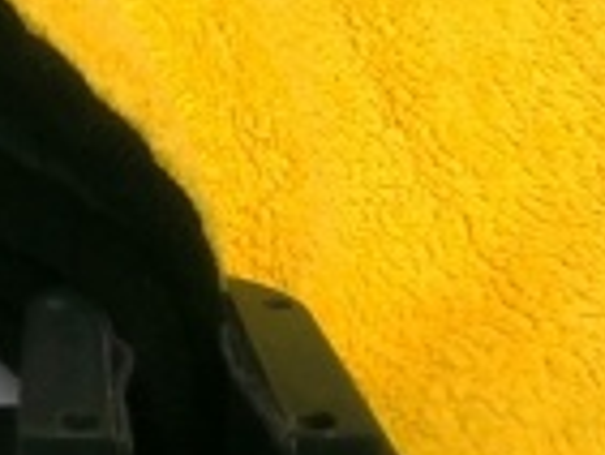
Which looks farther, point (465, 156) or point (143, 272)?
point (465, 156)

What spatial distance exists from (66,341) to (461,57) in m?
0.095

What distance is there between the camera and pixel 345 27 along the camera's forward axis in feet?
0.515

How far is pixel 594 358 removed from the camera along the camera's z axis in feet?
0.441

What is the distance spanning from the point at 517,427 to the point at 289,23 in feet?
0.225

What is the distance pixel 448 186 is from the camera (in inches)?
5.71

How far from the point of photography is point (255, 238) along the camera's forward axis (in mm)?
128

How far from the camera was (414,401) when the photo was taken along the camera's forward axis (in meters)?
0.128

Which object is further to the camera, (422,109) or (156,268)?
(422,109)

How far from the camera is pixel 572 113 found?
16.1 cm

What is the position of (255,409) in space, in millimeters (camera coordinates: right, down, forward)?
(-4, 16, 83)

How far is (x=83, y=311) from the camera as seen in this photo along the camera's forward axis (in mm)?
94

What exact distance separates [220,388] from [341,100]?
0.221 ft

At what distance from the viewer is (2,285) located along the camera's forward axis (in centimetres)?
10.0

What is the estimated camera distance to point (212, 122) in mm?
133

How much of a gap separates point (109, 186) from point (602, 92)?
92 mm

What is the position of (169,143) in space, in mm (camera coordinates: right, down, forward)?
(-17, -11, 119)

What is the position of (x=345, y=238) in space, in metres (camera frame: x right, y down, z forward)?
(0.005, 0.002, 0.135)

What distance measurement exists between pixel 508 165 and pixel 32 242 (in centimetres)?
7.8
